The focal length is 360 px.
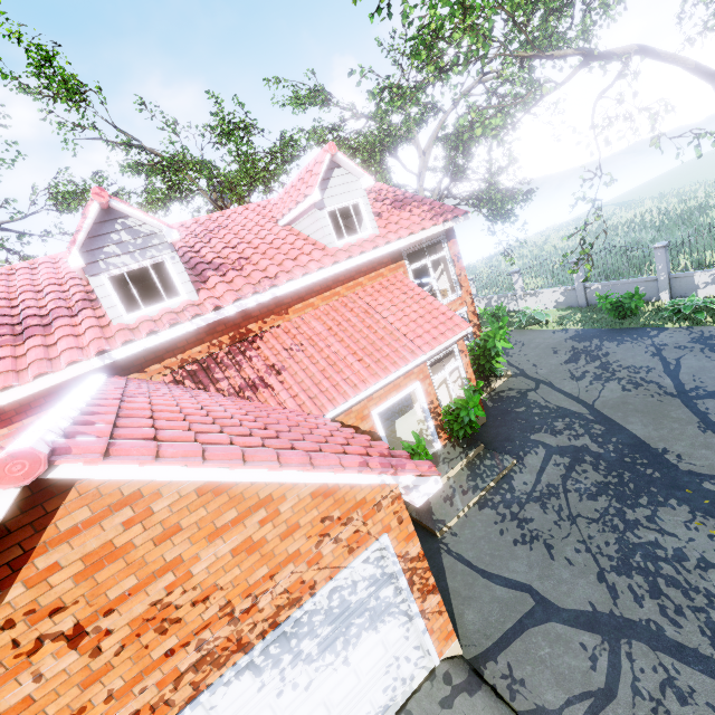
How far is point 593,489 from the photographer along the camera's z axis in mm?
7812

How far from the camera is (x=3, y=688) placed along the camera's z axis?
2.88 meters

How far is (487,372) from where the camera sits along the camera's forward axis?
1295 centimetres

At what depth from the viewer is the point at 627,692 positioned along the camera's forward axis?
15.4 feet

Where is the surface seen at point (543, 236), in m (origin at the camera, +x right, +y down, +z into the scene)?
(23.11, -15.06, 44.41)

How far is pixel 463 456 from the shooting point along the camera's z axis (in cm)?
992

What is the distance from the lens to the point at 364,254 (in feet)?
35.2

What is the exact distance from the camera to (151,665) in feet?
11.3

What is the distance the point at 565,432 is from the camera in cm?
986

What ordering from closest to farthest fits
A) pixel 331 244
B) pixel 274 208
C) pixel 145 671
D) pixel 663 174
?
pixel 145 671, pixel 331 244, pixel 274 208, pixel 663 174

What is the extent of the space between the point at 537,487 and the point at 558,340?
9.35 m

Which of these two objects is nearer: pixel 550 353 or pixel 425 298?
pixel 425 298

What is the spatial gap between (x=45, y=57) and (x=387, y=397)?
18.9 m

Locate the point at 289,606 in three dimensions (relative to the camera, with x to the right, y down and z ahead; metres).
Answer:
(-0.79, 2.89, 4.16)

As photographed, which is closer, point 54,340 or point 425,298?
point 54,340

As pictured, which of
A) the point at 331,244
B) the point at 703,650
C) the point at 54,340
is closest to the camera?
the point at 703,650

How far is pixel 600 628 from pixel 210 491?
20.2 feet

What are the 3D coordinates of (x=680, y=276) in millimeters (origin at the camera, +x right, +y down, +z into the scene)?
(13076, -3275, 14453)

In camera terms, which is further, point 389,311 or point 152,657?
point 389,311

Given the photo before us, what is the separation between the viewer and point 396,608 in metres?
5.15

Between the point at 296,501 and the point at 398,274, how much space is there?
940 centimetres

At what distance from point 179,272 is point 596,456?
11076 mm

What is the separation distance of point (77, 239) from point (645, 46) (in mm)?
14092
